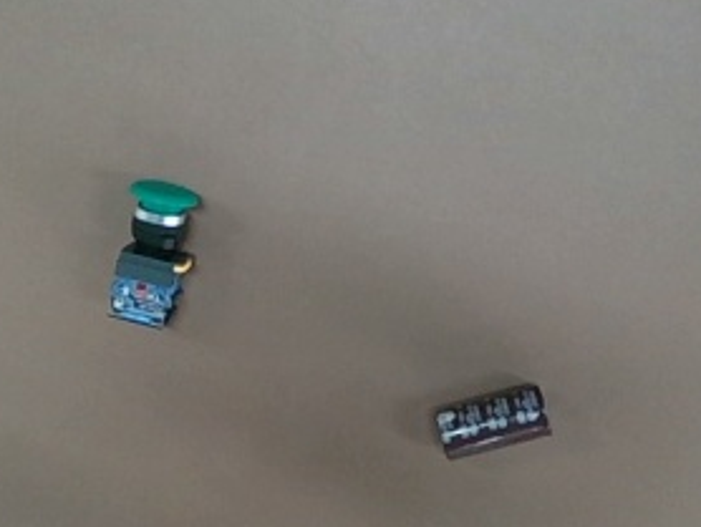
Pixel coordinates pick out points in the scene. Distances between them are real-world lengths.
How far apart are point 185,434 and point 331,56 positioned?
0.242 meters

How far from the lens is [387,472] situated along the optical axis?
0.588m

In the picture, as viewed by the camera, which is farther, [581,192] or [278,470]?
[278,470]

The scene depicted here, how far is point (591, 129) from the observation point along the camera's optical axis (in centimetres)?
54.5

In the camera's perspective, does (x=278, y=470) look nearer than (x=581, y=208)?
No

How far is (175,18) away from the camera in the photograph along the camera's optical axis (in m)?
0.547

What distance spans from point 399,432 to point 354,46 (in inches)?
8.91

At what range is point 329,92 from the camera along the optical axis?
54.9 cm

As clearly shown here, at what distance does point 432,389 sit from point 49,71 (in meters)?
0.289

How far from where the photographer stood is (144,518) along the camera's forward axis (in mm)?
603

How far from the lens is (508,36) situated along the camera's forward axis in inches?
21.19

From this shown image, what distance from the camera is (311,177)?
1.834 ft

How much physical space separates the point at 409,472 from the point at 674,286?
189 mm

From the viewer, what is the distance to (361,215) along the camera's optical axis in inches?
22.08

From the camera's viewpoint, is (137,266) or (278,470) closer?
(137,266)

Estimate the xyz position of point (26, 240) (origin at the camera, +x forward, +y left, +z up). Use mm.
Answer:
(576, 193, 13)

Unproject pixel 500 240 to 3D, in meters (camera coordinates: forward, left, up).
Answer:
(0.559, -0.085, 0.013)
